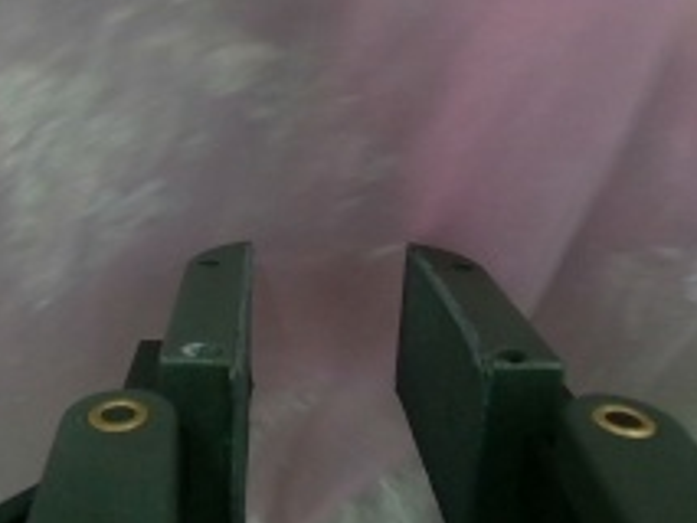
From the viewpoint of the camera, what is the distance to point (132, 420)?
7.1cm

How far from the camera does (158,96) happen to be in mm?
132

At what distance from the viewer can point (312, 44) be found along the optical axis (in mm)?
131

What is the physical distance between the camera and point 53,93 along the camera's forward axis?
13.3cm

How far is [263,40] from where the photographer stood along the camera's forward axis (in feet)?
0.425

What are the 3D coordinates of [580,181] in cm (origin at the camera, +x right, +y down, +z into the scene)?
(4.3, -1.5, 14.1)

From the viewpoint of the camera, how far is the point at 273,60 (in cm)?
13.2

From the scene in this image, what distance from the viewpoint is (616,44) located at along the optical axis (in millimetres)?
129

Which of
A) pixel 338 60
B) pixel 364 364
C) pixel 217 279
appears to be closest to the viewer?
pixel 217 279

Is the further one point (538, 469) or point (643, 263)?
point (643, 263)

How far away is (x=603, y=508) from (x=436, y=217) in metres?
0.088

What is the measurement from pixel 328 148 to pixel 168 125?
0.105 ft

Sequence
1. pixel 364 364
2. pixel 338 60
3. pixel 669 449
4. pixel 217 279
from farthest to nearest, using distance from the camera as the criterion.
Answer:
pixel 364 364, pixel 338 60, pixel 217 279, pixel 669 449

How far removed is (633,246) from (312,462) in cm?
8.5

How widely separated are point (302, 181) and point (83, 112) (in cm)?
4.6

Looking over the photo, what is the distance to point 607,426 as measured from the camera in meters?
0.077

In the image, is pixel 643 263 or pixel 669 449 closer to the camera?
pixel 669 449

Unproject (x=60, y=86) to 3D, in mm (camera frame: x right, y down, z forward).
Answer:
(-56, -34, 132)

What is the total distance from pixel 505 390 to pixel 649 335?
94 millimetres

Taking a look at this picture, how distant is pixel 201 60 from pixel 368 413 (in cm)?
8.6

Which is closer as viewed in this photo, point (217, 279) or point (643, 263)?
point (217, 279)

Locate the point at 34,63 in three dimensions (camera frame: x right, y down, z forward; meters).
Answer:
(-0.061, -0.038, 0.130)

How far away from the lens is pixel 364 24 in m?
0.131
